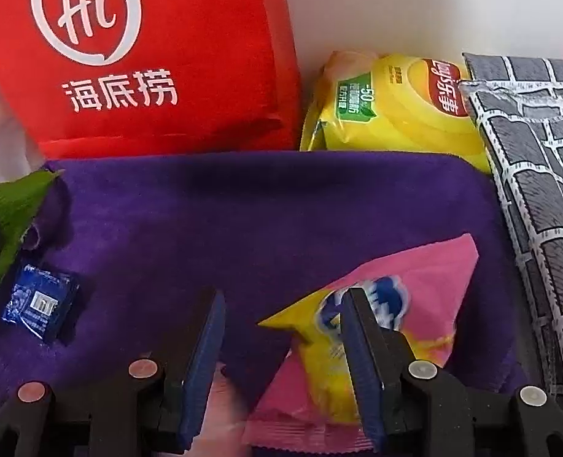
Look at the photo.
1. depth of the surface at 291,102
251 millimetres
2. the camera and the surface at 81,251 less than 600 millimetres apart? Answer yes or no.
Yes
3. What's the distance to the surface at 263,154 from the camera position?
242 millimetres
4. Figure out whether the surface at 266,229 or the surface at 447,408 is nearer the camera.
The surface at 447,408
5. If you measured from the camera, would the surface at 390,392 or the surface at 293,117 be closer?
The surface at 390,392
